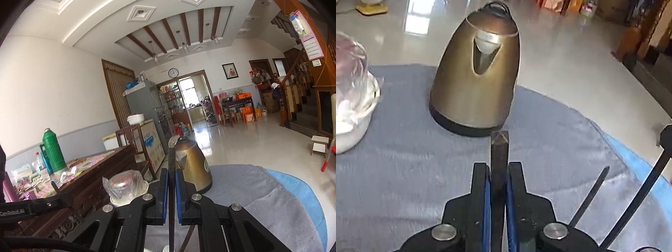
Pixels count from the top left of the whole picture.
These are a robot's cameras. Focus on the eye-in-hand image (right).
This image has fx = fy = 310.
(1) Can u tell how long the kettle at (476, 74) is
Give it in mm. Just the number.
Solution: 242
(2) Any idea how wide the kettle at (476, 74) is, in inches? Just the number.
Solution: 5.4
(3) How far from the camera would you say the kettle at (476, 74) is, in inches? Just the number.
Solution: 19.8
